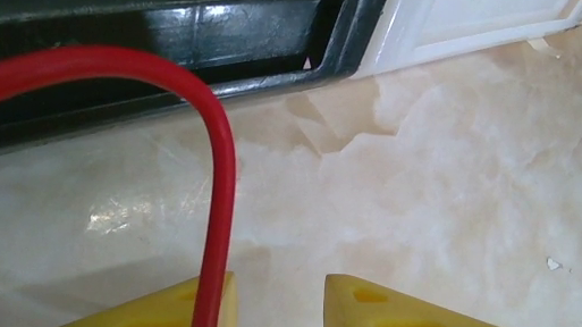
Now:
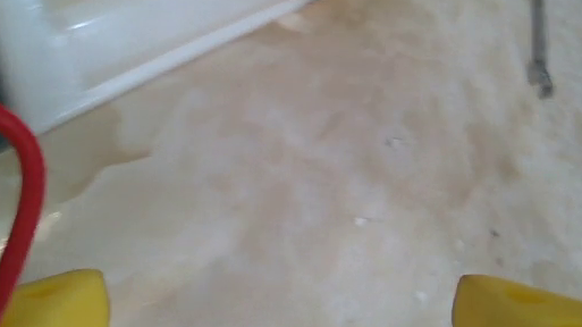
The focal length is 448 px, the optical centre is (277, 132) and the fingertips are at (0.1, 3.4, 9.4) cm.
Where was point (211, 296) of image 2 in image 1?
[421, 286]
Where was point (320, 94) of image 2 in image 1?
[534, 125]
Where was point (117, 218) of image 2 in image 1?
[362, 183]
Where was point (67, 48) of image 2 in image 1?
[429, 0]
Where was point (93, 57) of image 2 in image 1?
[432, 18]
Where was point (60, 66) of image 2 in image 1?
[418, 16]
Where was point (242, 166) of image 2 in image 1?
[463, 170]
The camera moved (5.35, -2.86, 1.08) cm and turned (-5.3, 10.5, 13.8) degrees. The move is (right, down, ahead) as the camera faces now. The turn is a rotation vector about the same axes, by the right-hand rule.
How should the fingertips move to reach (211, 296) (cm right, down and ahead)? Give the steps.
Match in image 1: (421, 286)
Lens distortion: small
Corrected for the turn = (421, 286) rotated by (5.3, -10.5, -13.8) degrees = (358, 209)
Parallax in x = 358 - 211 = 147 px
Pixels from centre = 358 - 277 = 81 px
Depth = (focal length * move right - pixels from centre * move ahead) / parallax = (448 * 5.35 - 81 * 1.08) / 147 = (2396.8 - 87.48) / 147 = 2309.32 / 147 = 15.7 cm
Right of the camera = (x - centre x) * depth / focal length = (211 - 277) * 15.7 / 448 = -2.3 cm
Down from the camera = (y - centre y) * depth / focal length = (296 - 132) * 15.7 / 448 = 5.7 cm
From the fingertips = (right, down, depth) - fingertips = (-2.3, 5.7, 15.7) - (0.1, 3.4, 9.4) = (-2.4, 2.3, 6.3) cm
If I closed now, would that point be between the fingertips? no
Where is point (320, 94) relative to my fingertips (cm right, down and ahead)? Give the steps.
Match in image 1: (534, 125)
Lens distortion: small
Corrected for the turn = (534, 125) rotated by (5.3, -10.5, -13.8) degrees = (424, 38)
Parallax in x = 424 - 320 = 104 px
Pixels from centre = 424 - 277 = 147 px
Depth = (focal length * move right - pixels from centre * move ahead) / parallax = (448 * 5.35 - 147 * 1.08) / 104 = (2396.8 - 158.76) / 104 = 2238.04 / 104 = 21.5 cm
Right of the camera = (x - centre x) * depth / focal length = (320 - 277) * 21.5 / 448 = 2.1 cm
Down from the camera = (y - centre y) * depth / focal length = (94 - 132) * 21.5 / 448 = -1.8 cm
From the fingertips = (right, down, depth) - fingertips = (2.1, -1.8, 21.5) - (0.1, 3.4, 9.4) = (2.0, -5.2, 12.1) cm
If I closed now, would that point be between the fingertips? no
